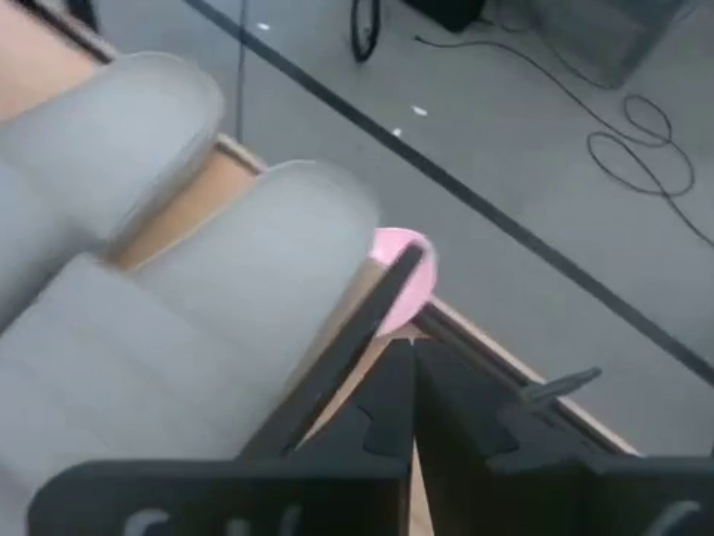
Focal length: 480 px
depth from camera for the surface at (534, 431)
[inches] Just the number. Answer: 2.5
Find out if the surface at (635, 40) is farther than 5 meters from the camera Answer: Nope
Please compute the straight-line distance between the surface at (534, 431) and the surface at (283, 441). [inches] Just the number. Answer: 6.0
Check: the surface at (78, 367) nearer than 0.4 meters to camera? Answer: Yep
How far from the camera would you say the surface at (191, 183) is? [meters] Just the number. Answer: 0.296
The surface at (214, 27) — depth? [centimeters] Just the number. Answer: 193.5
